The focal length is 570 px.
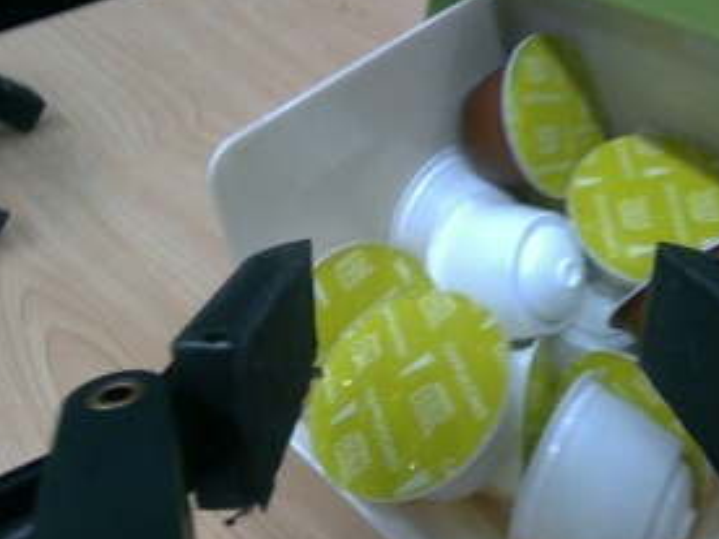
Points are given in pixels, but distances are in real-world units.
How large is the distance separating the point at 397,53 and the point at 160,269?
0.156 m

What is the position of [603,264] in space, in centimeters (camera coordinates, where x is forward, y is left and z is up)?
(16.2, -7.3, 0.2)

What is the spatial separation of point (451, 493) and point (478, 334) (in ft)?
0.115

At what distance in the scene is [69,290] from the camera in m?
0.261

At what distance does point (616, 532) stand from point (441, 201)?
4.37 inches

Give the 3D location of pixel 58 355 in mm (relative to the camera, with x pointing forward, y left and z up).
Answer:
(239, 118, -34)

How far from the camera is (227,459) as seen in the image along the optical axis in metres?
0.071

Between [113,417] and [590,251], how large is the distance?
139 millimetres

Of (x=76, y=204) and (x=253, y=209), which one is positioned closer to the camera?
(x=253, y=209)

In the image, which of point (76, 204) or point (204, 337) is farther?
point (76, 204)

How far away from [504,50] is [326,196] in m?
0.083

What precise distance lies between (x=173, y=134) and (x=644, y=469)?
0.971ft

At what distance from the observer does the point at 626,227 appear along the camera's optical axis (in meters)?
0.164

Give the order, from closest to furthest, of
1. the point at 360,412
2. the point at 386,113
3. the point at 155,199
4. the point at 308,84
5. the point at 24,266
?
the point at 360,412 → the point at 386,113 → the point at 24,266 → the point at 155,199 → the point at 308,84

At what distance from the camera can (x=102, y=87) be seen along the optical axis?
37.0 centimetres

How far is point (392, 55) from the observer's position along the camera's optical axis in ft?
0.525

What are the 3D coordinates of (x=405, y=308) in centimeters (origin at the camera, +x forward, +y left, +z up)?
(14.5, -1.2, -1.0)

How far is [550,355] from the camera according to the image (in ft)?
0.540

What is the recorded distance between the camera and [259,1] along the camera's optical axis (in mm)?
438

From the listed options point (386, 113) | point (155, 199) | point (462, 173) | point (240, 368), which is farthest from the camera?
point (155, 199)

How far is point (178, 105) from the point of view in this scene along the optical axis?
0.350m

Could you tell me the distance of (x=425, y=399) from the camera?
127 millimetres

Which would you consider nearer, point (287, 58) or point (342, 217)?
point (342, 217)
